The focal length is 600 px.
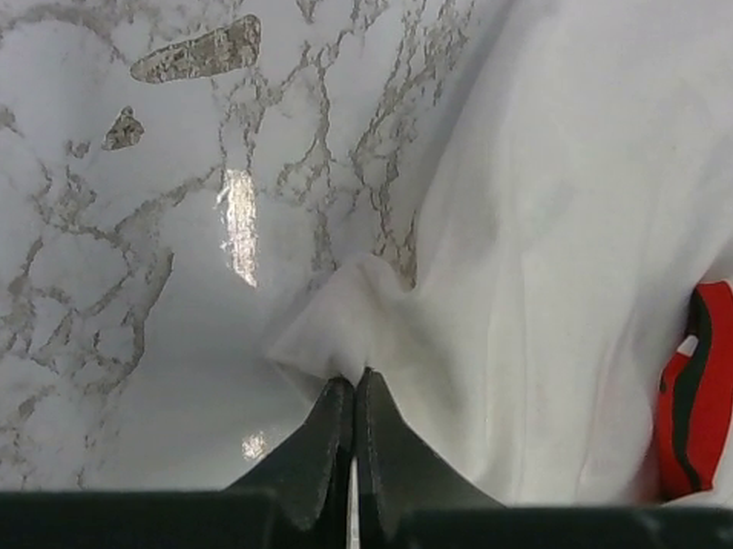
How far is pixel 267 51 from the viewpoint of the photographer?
0.124 meters

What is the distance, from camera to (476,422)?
16.3 centimetres

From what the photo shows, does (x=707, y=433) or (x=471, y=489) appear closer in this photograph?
(x=471, y=489)

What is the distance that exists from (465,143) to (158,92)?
72 mm

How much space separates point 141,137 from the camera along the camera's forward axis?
0.384 feet

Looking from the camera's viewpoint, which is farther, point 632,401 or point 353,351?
point 632,401

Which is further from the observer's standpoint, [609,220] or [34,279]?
[609,220]

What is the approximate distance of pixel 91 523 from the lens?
3.2 centimetres

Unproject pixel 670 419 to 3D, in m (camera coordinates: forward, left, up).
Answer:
(0.186, -0.096, -0.046)

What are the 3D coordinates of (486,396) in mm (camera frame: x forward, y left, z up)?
(164, -33, -34)

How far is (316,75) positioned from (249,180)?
0.026m

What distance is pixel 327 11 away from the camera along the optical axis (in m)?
0.128

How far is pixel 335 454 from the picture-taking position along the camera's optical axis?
0.299 feet

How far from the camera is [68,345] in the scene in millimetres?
119

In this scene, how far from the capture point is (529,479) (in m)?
0.187

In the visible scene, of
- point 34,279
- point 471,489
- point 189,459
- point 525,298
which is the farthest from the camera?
point 525,298

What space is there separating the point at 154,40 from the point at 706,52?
0.503 ft

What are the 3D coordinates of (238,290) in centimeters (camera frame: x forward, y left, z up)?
(13.3, 2.8, -0.4)

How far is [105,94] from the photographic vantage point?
113 millimetres

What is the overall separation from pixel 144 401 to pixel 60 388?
0.017 m

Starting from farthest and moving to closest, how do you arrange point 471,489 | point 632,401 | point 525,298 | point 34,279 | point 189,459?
1. point 632,401
2. point 525,298
3. point 189,459
4. point 34,279
5. point 471,489

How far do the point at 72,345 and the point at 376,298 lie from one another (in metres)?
0.069

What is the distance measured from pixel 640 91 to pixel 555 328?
0.070m
